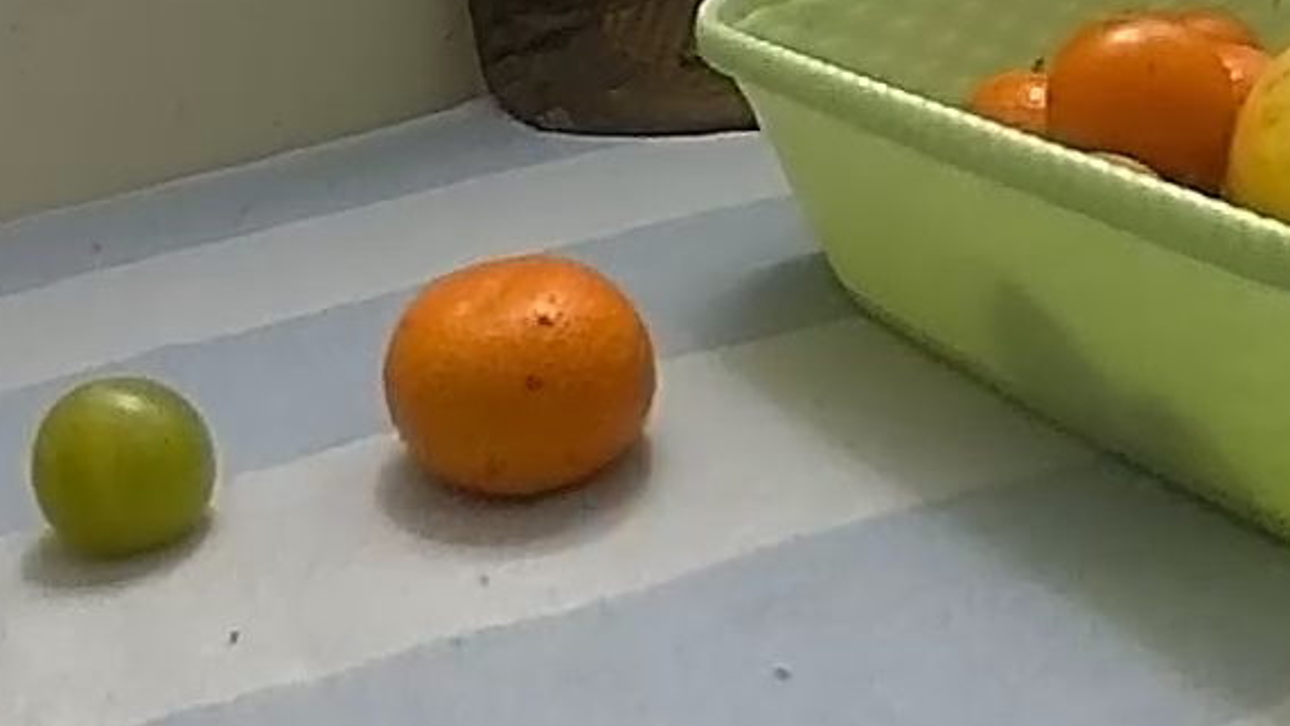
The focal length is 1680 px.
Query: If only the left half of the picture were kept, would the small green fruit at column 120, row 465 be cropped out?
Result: no
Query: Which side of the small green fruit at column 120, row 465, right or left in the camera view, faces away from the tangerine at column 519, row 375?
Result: left
